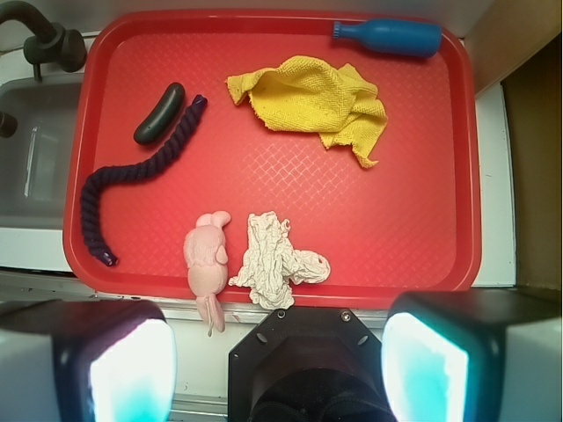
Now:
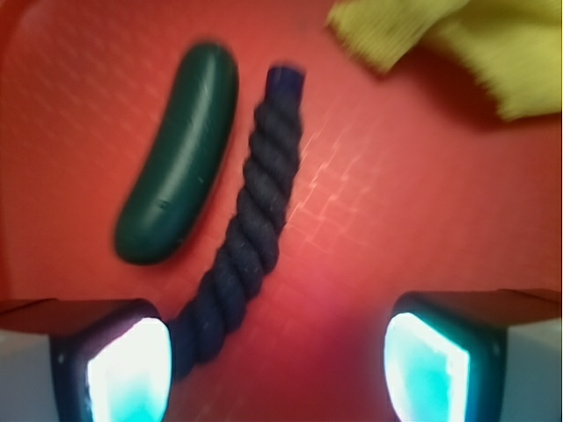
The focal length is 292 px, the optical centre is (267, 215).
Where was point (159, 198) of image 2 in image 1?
[149, 126]
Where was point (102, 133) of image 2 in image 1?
[140, 103]
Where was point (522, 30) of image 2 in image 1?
[288, 98]
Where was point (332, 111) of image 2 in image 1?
[215, 114]
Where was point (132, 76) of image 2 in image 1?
[155, 86]
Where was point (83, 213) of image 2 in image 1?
[126, 127]
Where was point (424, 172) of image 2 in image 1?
[239, 142]
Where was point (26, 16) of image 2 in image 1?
[123, 49]
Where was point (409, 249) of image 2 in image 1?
[225, 166]
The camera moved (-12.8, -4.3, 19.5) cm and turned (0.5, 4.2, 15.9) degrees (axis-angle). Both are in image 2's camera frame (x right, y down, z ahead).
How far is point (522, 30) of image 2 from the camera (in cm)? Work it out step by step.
Match in image 1: (288, 98)
Lens distortion: too large to triangulate
Depth by eye ~ 9.4 cm
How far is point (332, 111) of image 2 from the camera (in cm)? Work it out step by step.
Match in image 1: (215, 114)
Lens distortion: small
Without the rotation = (215, 114) rotated by (-0.5, -4.2, -15.9) degrees = (167, 136)
Parallax in x = 167 - 332 = -165 px
Pixels from centre = 167 - 267 = -100 px
Depth = (focal length * move right - pixels from centre * move ahead) / parallax = (292 * (-12.8) - (-100) * 19.5) / (-165) = (-3737.6 - (-1950)) / (-165) = -1787.6 / (-165) = 10.8 cm
